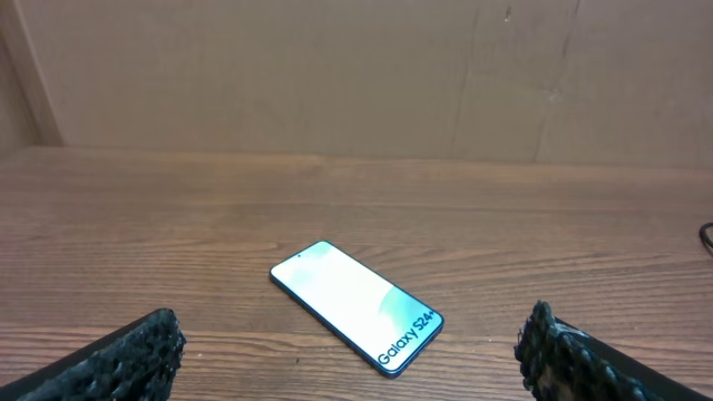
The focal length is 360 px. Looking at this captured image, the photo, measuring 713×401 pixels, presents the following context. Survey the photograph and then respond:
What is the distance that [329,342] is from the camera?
0.291 metres

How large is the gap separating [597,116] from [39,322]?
76.2cm

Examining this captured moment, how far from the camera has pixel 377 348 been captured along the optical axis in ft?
0.910

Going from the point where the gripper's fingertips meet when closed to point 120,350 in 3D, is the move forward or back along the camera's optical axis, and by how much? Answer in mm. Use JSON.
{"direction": "back", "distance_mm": 23}

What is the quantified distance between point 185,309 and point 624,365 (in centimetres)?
32.6

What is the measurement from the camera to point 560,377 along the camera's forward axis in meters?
0.081

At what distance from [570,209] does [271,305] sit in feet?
1.341

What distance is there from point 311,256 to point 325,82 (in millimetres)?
314

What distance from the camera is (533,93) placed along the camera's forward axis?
57.4 centimetres

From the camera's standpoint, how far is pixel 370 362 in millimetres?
273

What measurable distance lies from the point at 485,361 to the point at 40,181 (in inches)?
24.26

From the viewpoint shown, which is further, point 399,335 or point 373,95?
point 373,95

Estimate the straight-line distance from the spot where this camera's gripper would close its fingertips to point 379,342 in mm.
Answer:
203

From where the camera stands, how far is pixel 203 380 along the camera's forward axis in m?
0.259

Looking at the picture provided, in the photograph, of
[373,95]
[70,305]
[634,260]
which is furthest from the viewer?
[373,95]

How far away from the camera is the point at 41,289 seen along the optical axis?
331mm

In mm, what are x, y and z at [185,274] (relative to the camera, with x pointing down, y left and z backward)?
(72, 168, -352)

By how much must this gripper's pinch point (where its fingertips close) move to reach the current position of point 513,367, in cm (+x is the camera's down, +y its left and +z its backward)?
(9.4, -12.0, -18.1)

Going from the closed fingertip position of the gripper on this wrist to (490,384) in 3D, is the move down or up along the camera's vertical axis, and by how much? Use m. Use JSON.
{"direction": "down", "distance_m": 0.101}

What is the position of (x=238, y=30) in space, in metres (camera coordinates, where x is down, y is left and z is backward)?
(-0.251, 0.175, -0.530)

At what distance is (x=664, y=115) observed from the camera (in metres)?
0.591

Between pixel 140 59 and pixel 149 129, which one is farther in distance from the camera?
pixel 149 129

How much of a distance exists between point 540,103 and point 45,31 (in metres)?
0.764

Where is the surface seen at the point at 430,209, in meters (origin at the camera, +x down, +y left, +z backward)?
(0.012, -0.095, -0.473)

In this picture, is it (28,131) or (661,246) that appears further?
(28,131)

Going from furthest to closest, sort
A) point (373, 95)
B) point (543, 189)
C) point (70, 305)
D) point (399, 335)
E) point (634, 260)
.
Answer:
1. point (373, 95)
2. point (543, 189)
3. point (634, 260)
4. point (70, 305)
5. point (399, 335)

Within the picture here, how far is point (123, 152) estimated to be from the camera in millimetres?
605
